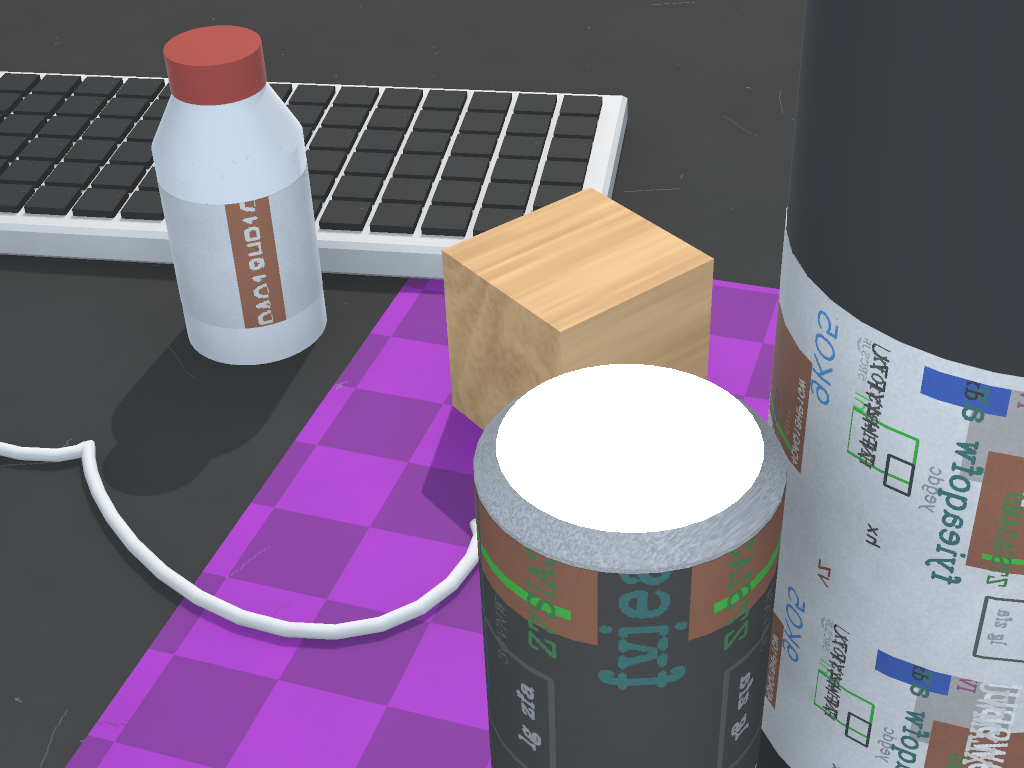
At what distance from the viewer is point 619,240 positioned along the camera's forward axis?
448 mm

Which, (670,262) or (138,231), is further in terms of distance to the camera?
(138,231)

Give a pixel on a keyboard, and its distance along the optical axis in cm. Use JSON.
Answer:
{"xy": [361, 162], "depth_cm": 58.0}

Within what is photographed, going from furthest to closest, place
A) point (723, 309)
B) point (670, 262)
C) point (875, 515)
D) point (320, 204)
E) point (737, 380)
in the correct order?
point (320, 204)
point (723, 309)
point (737, 380)
point (670, 262)
point (875, 515)

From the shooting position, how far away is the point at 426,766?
0.366m

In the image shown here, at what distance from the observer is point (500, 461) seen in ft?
0.817

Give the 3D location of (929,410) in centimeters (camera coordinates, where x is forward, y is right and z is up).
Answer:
(24.0, 6.7, -0.4)

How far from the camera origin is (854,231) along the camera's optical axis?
0.773 ft

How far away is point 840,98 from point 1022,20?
0.117 ft

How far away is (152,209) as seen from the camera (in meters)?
0.556

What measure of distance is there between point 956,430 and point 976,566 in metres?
0.028

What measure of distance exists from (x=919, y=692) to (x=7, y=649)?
247mm

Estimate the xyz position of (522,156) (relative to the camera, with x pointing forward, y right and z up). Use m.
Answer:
(0.580, 0.004, 0.088)

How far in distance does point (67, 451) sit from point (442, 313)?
0.137 metres

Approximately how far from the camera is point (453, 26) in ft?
2.377

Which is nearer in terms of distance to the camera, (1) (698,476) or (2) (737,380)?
(1) (698,476)

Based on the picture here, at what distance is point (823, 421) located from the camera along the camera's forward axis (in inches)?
10.25

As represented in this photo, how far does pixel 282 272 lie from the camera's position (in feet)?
1.603
